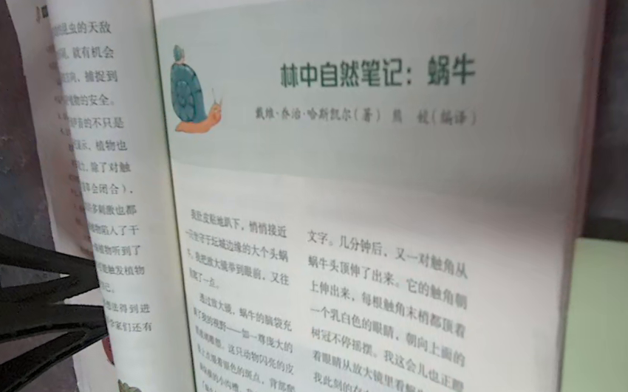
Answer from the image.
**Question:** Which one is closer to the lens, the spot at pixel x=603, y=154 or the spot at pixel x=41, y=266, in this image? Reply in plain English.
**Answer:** Should be the spot at pixel x=603, y=154.

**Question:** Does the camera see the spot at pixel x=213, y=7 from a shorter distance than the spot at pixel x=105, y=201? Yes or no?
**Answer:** Yes

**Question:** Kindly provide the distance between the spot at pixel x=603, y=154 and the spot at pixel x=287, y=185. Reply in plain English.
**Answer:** That's roughly 10.2 centimetres.

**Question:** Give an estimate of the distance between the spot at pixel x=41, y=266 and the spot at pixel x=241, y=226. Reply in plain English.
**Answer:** Roughly 14.5 centimetres in a straight line.

